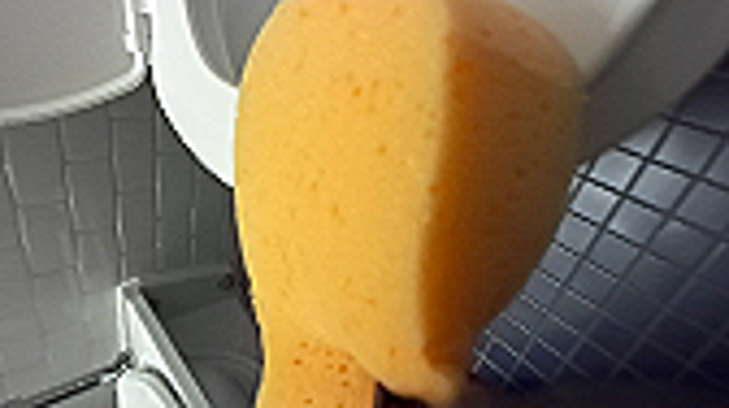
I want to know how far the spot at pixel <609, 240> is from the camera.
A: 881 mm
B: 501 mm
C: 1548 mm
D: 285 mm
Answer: B
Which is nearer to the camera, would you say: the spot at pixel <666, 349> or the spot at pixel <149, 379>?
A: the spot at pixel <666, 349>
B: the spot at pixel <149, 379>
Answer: A
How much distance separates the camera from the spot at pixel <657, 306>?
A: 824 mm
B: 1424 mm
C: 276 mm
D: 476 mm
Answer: D
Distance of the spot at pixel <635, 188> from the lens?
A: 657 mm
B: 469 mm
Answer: B
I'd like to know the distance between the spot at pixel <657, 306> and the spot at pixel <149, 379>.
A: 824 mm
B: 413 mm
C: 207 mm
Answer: A
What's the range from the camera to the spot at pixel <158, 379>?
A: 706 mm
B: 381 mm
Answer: A
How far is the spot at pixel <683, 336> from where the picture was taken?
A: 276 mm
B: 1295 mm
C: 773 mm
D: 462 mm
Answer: D
